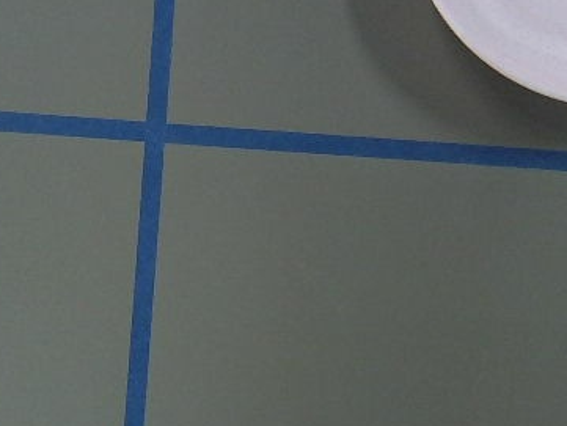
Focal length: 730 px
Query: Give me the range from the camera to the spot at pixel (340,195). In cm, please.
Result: About 37.1 centimeters from the camera.
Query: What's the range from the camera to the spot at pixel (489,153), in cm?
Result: About 37.8 centimeters from the camera.
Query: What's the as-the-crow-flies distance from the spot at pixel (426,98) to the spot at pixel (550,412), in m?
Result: Straight line: 0.171 meters.
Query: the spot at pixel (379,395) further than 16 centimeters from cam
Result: yes
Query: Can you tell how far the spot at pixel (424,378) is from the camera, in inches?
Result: Around 14.8 inches.
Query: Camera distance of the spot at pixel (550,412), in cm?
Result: Somewhere near 38.1 centimeters.
